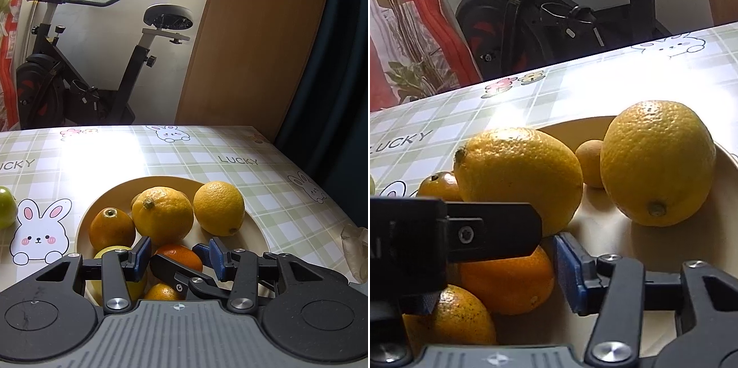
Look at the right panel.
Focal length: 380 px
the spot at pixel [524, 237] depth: 0.128 metres.
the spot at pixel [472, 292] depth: 0.156 metres.
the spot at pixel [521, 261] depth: 0.155 metres.
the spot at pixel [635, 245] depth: 0.185 metres.
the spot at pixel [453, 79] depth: 1.167 metres.
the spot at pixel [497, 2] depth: 1.131 metres.
